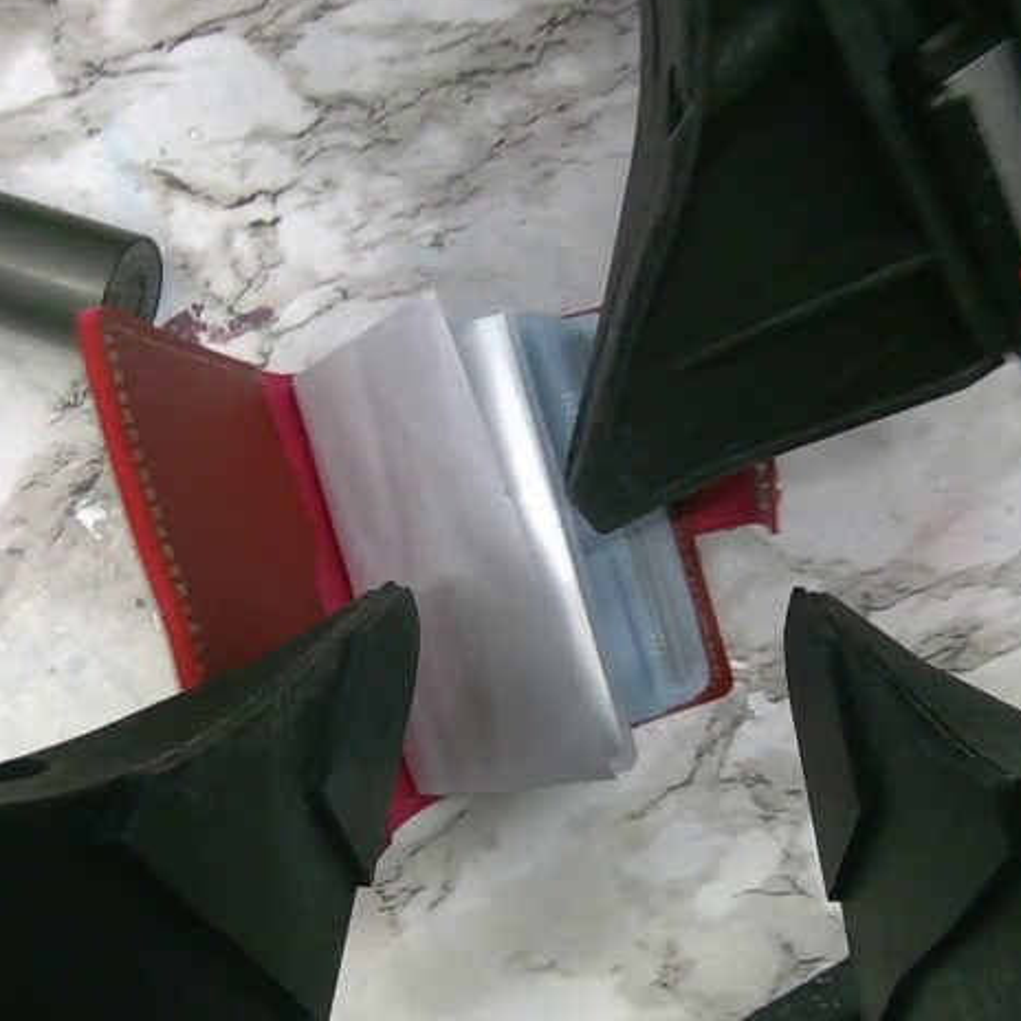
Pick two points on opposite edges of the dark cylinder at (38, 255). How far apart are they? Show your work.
Physical size ≈ 2.4 cm
Edges: (17, 325), (52, 209)
Size in the image = √((52 − 17)² + (325 − 209)²) = 121 px
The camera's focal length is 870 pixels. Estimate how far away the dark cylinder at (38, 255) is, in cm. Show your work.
Distance from the camera = focal length × physical size ÷ size in the image = 870 × 2.4 ÷ 121 = 17.3 cm
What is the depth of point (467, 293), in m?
0.216
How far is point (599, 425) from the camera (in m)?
0.156
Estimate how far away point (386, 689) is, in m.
0.130
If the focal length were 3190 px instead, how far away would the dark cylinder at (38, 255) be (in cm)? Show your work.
Distance from the camera = focal length × physical size ÷ size in the image = 3190 × 2.4 ÷ 121 = 63.3 cm
